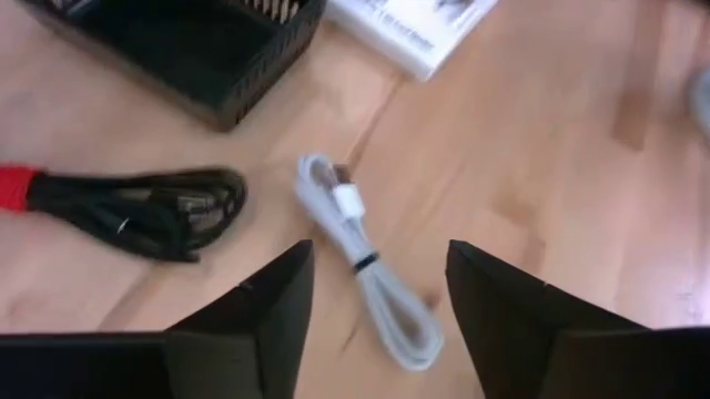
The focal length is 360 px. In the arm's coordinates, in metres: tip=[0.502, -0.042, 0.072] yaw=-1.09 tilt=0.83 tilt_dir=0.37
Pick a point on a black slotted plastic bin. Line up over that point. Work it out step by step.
Black slotted plastic bin: at (211, 50)
Spot straight below the gripper: (355, 303)
Error right in the picture ≈ -0.092 m
Error up in the picture ≈ 0.146 m
Picture right, in the arm's axes = (cos(yaw), sin(yaw)) = (cos(-1.09), sin(-1.09)) = (0.462, -0.887)
Picture up, in the arm's axes = (-sin(yaw), cos(yaw)) = (0.887, 0.462)
Move = error right * picture right + error up * picture up = -0.092 * (0.462, -0.887) + 0.146 * (0.887, 0.462) = (0.087, 0.149) m
Target = tip + move = (0.502, -0.042) + (0.087, 0.149) = (0.589, 0.107) m
Distance to move = sqrt(0.087^2 + 0.149^2) = 0.173 m
Lined up already (within 0.02 m)? 0.173 >= 0.02, so no
